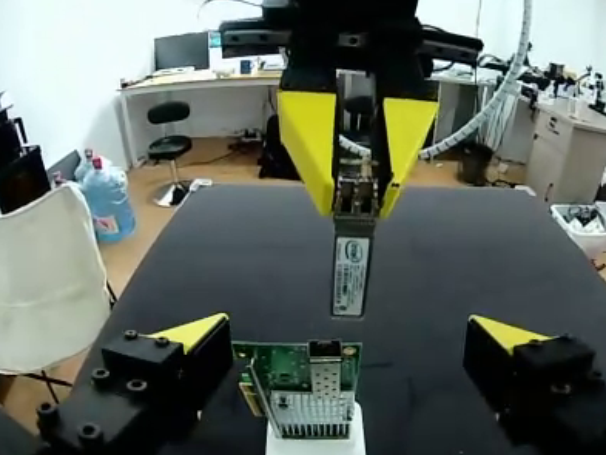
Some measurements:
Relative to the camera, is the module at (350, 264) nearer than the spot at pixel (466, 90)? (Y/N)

Y

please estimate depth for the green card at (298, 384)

That's 168mm.

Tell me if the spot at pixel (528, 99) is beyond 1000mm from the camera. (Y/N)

Y

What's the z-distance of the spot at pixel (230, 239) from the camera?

I'd say 468mm.

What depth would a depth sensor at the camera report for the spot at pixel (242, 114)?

It's about 2841mm away.

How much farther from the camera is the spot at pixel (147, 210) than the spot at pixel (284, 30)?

Looks like 1884mm.

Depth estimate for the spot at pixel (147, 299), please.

I'd estimate 368mm.

